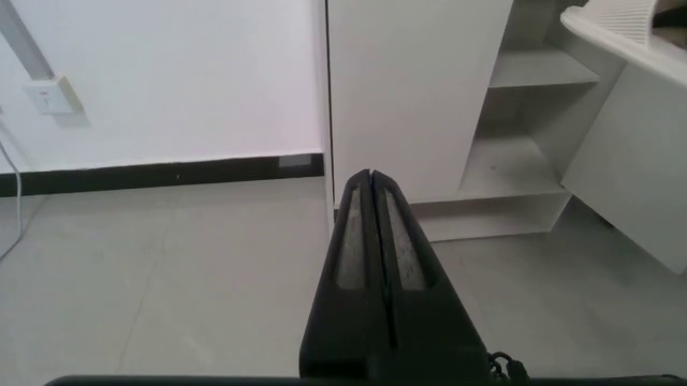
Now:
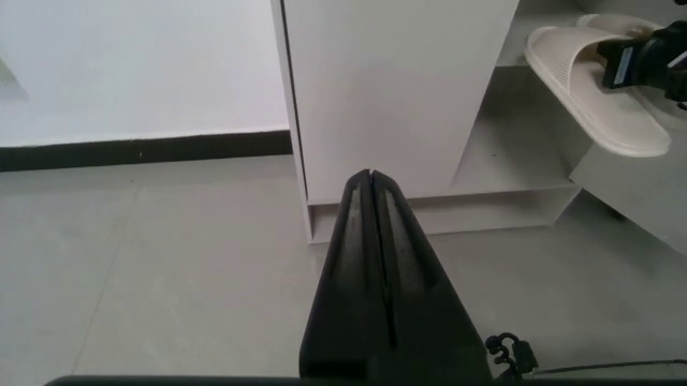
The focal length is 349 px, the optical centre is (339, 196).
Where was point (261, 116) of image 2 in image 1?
[287, 141]
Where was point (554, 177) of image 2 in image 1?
[547, 183]
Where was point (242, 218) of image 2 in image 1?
[271, 229]
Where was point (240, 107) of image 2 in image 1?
[270, 133]
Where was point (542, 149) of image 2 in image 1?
[534, 161]
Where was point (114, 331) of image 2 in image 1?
[159, 328]
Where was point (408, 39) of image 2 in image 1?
[422, 63]
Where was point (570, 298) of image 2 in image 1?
[572, 292]
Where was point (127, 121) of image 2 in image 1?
[170, 146]
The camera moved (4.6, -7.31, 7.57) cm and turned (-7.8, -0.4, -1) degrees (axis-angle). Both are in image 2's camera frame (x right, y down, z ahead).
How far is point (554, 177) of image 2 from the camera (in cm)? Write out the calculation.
In image 1: (547, 183)
Lens distortion: small
With the camera's turn undone = (547, 183) rotated by (7.8, 0.4, 1) degrees = (554, 138)
Shift in y = 138 - 177 = -39 px
Pixels from centre = 138 - 196 = -58 px
Depth = (focal length × move down - pixels from centre × move ahead) / shift = (349 × (-7.31) - (-58) × 7.57) / (-39) = (-2551.19 - (-439.06)) / (-39) = -2112.13 / (-39) = 54.2 cm
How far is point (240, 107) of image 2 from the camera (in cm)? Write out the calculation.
In image 1: (270, 133)
Lens distortion: small
With the camera's turn undone = (270, 133) rotated by (7.8, 0.4, 1) degrees = (272, 81)
Shift in x = 272 - 240 = 32 px
Pixels from centre = 272 - 339 = -67 px
Depth = (focal length × move right - pixels from centre × move ahead) / shift = (349 × 4.6 - (-67) × 7.57) / 32 = (1605.4 - (-507.19)) / 32 = 2112.59 / 32 = 66.0 cm
